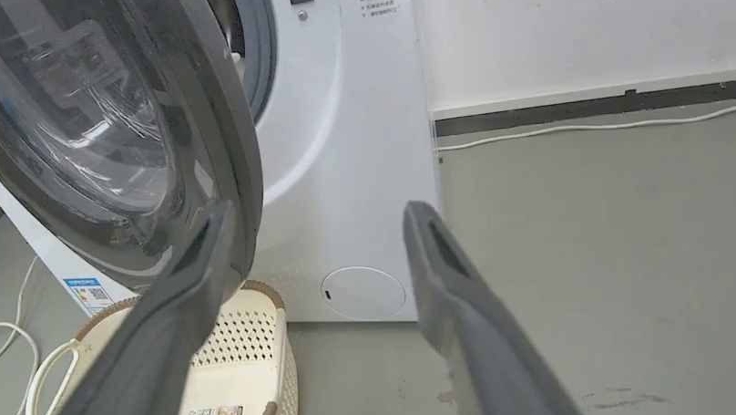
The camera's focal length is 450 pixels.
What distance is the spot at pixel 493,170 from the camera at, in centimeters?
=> Close to 93.5 cm.
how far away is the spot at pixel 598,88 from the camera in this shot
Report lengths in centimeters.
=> It's roughly 96.4 cm from the lens.
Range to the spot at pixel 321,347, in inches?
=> Approximately 26.3 in.
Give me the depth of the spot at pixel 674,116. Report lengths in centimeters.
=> Looks like 95.0 cm.
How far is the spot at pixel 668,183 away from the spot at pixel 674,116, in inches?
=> Just about 8.8 in.
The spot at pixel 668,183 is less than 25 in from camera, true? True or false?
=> False
